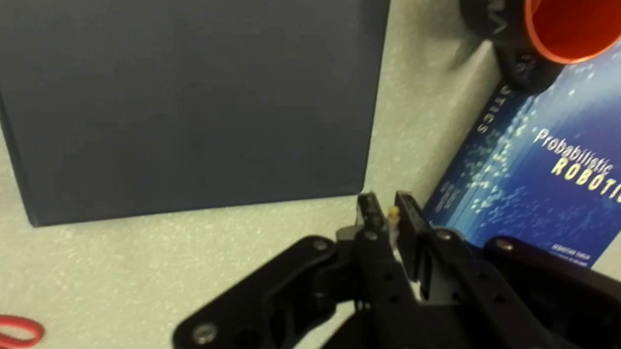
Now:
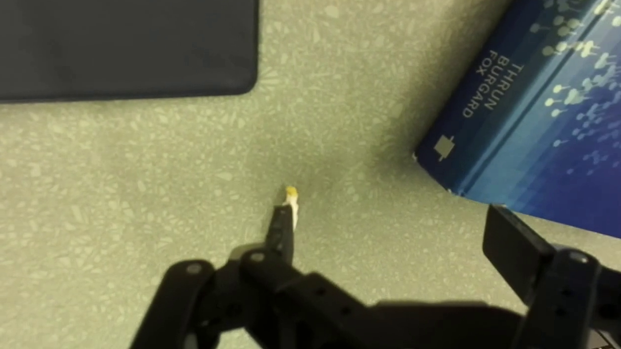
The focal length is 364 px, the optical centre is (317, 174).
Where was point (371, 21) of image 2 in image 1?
[413, 161]
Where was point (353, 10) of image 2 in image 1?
[405, 158]
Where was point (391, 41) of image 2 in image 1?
[422, 169]
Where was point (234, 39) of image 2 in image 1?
[356, 173]
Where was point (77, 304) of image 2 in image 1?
hidden
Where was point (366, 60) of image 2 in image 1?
[411, 177]
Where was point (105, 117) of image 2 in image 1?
[294, 206]
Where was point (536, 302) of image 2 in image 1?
on the gripper
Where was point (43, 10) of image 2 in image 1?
[290, 168]
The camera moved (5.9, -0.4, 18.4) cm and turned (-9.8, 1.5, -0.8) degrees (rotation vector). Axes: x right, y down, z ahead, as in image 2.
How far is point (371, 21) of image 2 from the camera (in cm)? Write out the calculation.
Match in image 1: (413, 161)
Lens distortion: small
With the camera's turn undone = (413, 161) rotated by (9.8, -1.5, 0.8) degrees = (405, 99)
Shift in y = 99 − 21 = 78 px
Pixels from centre = 99 − 174 = -75 px
Depth = (focal length × move down − pixels from centre × move ahead) / shift = (364 × (-0.4) − (-75) × 18.4) / 78 = (-145.6 − (-1380)) / 78 = 1234.4 / 78 = 15.8 cm
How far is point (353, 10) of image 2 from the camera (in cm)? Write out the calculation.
Match in image 1: (405, 158)
Lens distortion: small
With the camera's turn undone = (405, 158) rotated by (9.8, -1.5, 0.8) degrees = (397, 96)
Shift in y = 96 − 10 = 86 px
Pixels from centre = 96 − 174 = -78 px
Depth = (focal length × move down − pixels from centre × move ahead) / shift = (364 × (-0.4) − (-78) × 18.4) / 86 = (-145.6 − (-1435.2)) / 86 = 1289.6 / 86 = 15.0 cm
